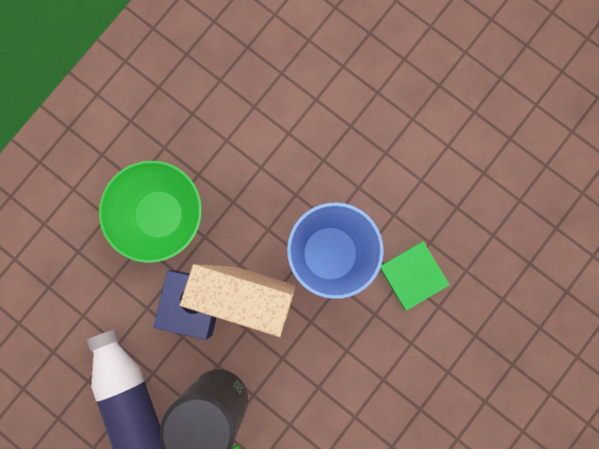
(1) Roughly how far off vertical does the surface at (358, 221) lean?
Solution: 9 deg
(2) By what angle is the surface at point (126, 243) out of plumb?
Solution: 38 deg
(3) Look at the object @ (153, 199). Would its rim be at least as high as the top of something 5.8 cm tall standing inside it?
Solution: no
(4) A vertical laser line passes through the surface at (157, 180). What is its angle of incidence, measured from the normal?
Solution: 47 deg
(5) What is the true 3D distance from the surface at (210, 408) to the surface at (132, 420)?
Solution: 12.1 cm
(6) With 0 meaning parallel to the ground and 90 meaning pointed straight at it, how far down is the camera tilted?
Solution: 85 deg
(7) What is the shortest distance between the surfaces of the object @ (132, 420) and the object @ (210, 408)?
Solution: 3.0 cm
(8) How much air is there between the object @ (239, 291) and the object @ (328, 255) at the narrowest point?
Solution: 0.7 cm
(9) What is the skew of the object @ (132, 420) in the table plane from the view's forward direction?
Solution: 19 deg
